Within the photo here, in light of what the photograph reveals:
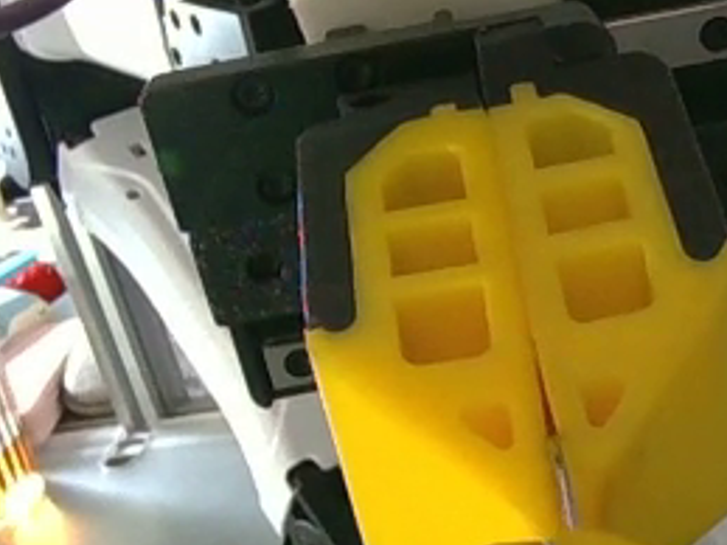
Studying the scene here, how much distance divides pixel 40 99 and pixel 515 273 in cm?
41.9

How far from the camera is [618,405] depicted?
0.366 ft

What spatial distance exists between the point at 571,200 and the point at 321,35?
0.222ft

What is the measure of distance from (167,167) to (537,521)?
0.091 meters

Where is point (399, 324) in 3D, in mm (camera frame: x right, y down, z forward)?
(4, 6, 126)

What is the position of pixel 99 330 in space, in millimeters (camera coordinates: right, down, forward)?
(-180, 38, 804)

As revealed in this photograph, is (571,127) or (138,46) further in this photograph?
(138,46)

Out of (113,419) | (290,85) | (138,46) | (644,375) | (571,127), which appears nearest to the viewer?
(644,375)

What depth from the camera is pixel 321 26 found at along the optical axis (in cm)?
18.2

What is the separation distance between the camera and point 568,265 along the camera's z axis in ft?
0.412

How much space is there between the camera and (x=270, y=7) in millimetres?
285

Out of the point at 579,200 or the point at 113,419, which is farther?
the point at 113,419

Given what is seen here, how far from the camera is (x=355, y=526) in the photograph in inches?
16.52

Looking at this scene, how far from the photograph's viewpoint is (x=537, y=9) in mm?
163

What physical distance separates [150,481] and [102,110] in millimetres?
325

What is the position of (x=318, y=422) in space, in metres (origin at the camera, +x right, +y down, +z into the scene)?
(-0.016, 0.058, 0.440)

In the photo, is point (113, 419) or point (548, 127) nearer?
point (548, 127)

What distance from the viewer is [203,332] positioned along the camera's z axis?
18.89 inches

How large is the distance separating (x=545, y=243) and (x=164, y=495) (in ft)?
2.125

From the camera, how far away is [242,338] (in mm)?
197

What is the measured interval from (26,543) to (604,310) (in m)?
0.667

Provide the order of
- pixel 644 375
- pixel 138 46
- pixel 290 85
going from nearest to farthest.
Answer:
pixel 644 375
pixel 290 85
pixel 138 46

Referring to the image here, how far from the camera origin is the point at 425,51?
16.4 cm
